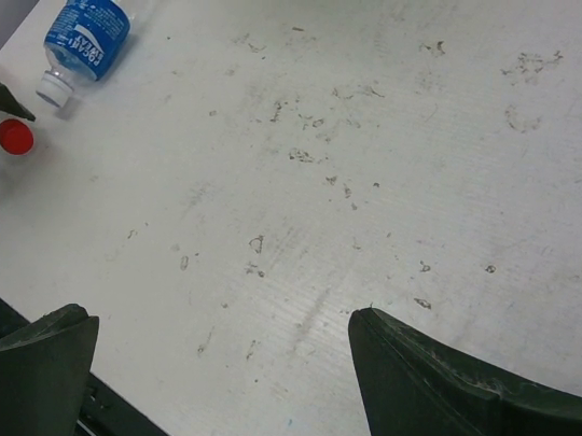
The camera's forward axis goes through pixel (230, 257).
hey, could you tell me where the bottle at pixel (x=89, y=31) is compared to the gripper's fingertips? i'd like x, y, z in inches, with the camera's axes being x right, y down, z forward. (-5.3, -9.5, 12.2)
